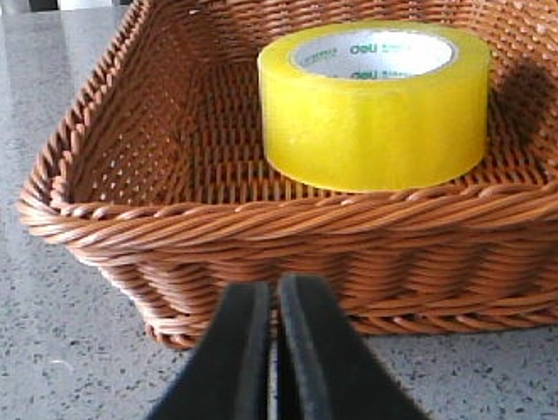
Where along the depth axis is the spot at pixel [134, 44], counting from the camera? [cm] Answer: 42.7
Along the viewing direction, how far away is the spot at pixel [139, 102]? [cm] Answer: 40.1
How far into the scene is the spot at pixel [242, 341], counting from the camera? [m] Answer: 0.093
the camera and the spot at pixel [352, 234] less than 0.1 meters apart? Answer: no
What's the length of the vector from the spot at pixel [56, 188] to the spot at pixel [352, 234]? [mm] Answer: 104
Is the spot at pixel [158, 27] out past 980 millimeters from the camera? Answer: no
